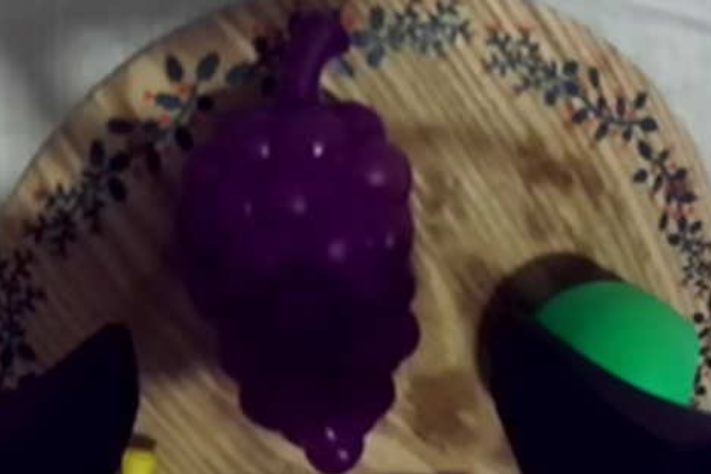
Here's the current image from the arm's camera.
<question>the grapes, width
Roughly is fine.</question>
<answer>In reality, the grapes is 0.06 m wide.</answer>
